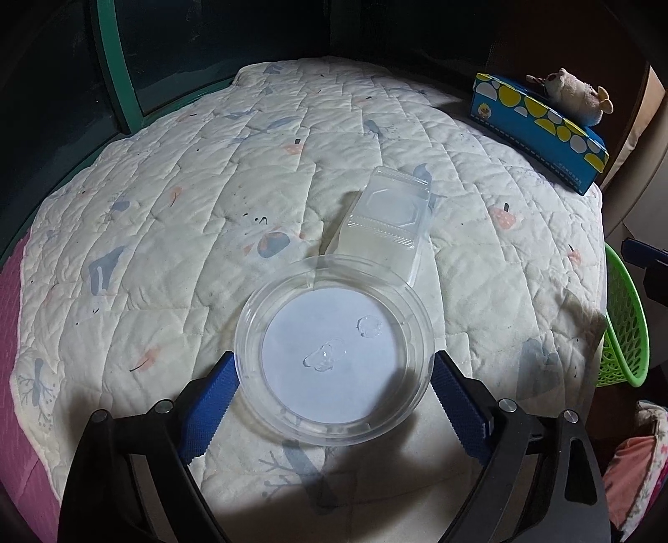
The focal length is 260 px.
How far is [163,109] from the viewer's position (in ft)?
1.163

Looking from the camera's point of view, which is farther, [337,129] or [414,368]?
[337,129]

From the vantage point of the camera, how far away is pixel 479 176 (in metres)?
0.217

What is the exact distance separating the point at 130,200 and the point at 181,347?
7.72 inches

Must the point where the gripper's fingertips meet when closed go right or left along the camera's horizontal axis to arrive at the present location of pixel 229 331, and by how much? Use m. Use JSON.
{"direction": "left", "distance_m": 0.058}

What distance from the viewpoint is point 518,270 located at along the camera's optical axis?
15.6 centimetres

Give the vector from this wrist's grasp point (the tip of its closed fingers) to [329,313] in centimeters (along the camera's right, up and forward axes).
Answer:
(-0.2, 1.9, 0.9)

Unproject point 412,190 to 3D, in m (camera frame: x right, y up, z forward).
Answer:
(0.052, 0.061, 0.155)

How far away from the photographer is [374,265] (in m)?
0.146

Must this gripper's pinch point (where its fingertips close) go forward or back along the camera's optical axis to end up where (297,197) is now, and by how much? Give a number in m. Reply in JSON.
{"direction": "forward", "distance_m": 0.061}

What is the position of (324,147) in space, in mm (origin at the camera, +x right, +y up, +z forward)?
(-8, 138, 233)

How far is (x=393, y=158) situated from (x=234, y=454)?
0.867 feet

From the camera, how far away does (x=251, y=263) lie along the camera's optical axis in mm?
159

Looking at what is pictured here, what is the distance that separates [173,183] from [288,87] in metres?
0.303

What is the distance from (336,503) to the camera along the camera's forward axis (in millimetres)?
89

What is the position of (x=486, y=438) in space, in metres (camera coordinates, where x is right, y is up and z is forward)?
(0.049, -0.049, 0.060)

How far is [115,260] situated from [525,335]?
31.8cm

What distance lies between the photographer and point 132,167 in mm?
242

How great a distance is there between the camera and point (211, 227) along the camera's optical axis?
0.580 ft

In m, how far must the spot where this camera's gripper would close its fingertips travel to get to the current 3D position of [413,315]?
0.049

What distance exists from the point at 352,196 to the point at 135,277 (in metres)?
0.181

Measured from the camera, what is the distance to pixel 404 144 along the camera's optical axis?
24.0cm

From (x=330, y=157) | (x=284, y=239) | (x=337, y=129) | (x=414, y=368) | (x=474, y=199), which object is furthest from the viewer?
(x=337, y=129)

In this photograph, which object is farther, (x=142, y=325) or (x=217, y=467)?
(x=142, y=325)

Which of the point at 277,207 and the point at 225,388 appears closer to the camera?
the point at 225,388

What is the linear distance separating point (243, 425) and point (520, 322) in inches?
6.96

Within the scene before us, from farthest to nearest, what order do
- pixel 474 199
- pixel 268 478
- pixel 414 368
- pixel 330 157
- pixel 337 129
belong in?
pixel 337 129, pixel 330 157, pixel 474 199, pixel 414 368, pixel 268 478
